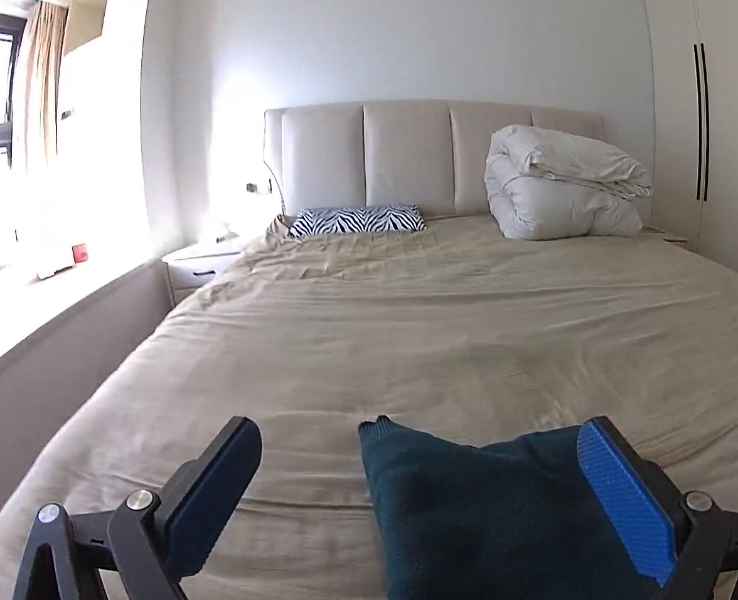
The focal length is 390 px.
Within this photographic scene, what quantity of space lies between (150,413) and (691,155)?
2759 mm

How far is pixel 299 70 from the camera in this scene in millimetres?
1824

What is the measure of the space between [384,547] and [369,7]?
7.560 feet

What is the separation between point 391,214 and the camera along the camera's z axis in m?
1.655

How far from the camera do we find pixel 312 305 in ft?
2.715

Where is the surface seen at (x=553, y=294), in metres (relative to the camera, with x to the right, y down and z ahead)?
(0.421, -0.014, 0.815)

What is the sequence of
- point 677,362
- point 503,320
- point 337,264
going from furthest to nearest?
point 337,264 → point 503,320 → point 677,362

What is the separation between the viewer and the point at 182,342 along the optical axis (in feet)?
2.209

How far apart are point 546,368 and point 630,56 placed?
254.5cm

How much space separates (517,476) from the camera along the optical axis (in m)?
0.316

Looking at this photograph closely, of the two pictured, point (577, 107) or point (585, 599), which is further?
point (577, 107)

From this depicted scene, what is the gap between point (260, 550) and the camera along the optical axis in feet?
0.873

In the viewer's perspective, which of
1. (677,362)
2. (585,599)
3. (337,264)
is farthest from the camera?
(337,264)

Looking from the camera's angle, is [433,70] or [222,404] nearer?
[222,404]

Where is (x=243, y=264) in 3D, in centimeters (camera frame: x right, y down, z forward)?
(-42.1, -11.7, 123.4)

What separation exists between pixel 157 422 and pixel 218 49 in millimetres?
2191

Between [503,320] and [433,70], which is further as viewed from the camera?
[433,70]

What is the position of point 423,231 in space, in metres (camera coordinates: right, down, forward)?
(0.229, -0.291, 1.620)

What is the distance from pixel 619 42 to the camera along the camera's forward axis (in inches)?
66.68

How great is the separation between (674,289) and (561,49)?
1.805m

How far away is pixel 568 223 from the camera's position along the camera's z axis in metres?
1.315

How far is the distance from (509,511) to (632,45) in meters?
2.859

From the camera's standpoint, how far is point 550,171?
4.209 feet
